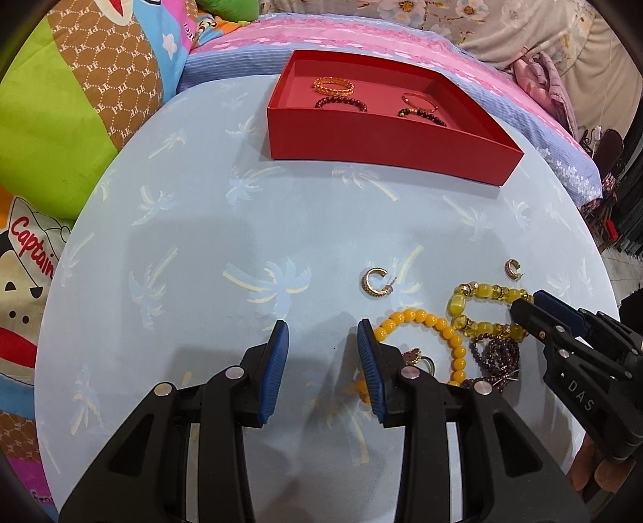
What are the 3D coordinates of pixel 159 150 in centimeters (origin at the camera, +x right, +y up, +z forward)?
(-17.0, 11.6, 19.9)

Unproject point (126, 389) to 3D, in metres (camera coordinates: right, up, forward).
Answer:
(-0.114, -0.075, 0.096)

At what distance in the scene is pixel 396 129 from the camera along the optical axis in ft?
0.535

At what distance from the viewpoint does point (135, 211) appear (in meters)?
0.158

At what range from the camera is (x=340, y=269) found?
14.7cm

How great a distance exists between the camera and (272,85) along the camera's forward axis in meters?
0.286

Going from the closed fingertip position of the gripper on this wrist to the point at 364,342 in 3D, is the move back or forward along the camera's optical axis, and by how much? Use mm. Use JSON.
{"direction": "back", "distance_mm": 28}

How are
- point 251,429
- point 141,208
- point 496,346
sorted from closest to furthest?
point 251,429 < point 496,346 < point 141,208

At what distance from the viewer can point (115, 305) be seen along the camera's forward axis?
0.120m

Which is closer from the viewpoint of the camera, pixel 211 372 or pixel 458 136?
pixel 211 372

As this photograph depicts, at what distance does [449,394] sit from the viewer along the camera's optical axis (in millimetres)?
68

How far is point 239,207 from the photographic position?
0.542 ft

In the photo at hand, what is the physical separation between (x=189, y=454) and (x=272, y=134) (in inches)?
8.51

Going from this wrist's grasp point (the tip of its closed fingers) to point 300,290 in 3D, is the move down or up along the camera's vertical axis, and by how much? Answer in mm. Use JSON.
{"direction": "up", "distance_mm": 18}

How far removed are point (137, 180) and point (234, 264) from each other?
148 mm

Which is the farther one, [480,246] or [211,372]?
[480,246]

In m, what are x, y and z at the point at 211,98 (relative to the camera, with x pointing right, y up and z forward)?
(-0.151, 0.224, 0.263)

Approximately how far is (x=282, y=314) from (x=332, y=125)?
135 millimetres

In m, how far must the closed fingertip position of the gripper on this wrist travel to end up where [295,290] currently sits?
0.025

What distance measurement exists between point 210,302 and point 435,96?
426mm

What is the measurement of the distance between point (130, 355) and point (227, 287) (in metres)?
0.078

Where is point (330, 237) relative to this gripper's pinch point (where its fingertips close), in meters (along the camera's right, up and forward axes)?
(0.006, 0.050, 0.027)

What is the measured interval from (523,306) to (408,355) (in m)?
0.093

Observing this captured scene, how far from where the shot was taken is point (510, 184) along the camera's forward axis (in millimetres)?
215

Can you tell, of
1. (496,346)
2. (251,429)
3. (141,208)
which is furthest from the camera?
(141,208)

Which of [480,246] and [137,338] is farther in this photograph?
[480,246]

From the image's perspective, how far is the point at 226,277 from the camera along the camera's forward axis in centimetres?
13.8
